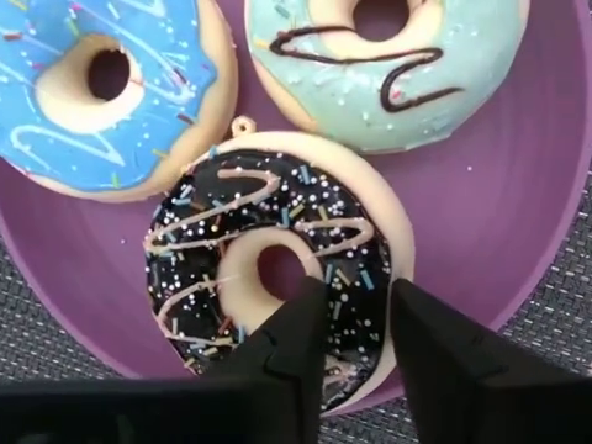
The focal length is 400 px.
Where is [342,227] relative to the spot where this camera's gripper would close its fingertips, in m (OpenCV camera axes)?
(-0.005, -0.018, 0.000)

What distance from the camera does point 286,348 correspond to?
67 mm

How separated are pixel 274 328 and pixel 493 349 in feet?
0.127

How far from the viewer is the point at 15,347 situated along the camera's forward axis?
0.181 m

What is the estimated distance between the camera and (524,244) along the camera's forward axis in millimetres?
126

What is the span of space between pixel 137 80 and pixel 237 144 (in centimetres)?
3.7

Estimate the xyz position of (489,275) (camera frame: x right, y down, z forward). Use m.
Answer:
(0.065, 0.018, 0.131)

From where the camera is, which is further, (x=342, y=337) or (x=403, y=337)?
(x=342, y=337)

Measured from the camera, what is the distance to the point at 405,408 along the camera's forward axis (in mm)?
151

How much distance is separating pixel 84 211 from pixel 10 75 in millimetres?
50

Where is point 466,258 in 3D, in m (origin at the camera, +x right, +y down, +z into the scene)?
(0.060, 0.013, 0.135)

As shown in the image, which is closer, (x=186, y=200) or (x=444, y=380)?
(x=444, y=380)

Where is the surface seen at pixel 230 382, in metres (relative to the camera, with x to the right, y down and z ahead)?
(-0.006, 0.014, 0.036)

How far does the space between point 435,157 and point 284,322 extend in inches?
3.50

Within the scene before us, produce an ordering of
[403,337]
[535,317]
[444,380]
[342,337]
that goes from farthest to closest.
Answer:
1. [535,317]
2. [342,337]
3. [403,337]
4. [444,380]

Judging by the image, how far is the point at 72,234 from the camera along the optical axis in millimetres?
151

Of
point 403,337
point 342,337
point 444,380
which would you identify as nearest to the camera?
point 444,380

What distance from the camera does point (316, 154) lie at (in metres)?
0.113

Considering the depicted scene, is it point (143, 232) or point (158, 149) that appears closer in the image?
point (158, 149)

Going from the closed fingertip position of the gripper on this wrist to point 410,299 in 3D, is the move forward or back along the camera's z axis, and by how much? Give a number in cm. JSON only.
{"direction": "back", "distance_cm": 1.9}

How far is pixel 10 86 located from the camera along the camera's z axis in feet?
0.412

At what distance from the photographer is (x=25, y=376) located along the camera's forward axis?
0.181m

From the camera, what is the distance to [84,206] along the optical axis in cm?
15.4

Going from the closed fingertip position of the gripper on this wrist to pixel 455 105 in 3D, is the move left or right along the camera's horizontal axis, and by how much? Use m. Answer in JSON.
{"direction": "right", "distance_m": 0.026}

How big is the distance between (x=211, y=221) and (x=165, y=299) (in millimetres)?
27

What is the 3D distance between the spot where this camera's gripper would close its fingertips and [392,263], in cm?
1.2

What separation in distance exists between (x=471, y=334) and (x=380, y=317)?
39mm
